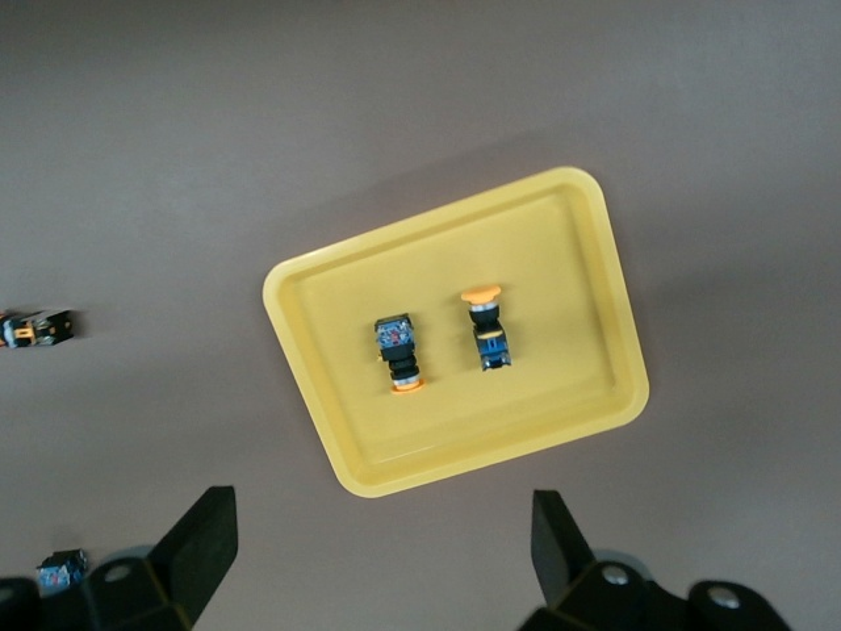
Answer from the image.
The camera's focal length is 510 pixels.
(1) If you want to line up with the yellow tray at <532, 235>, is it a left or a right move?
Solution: right
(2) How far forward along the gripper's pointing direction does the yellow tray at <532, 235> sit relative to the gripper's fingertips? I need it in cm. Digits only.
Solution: 34.7
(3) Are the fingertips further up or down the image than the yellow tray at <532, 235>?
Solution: down
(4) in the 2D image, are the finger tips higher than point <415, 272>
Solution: no
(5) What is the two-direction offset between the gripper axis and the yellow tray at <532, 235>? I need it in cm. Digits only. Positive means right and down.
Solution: (12.1, -10.0)
